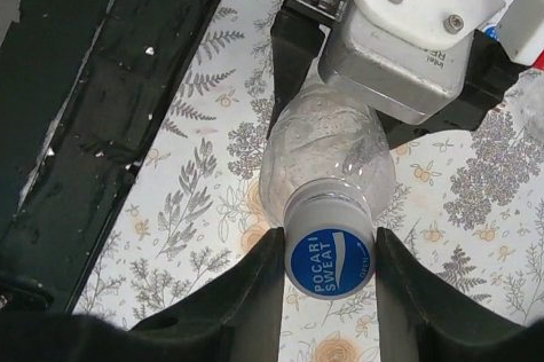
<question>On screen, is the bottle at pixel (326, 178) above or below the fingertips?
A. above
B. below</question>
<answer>A.</answer>
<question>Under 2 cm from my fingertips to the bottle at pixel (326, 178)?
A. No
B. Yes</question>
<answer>A.</answer>
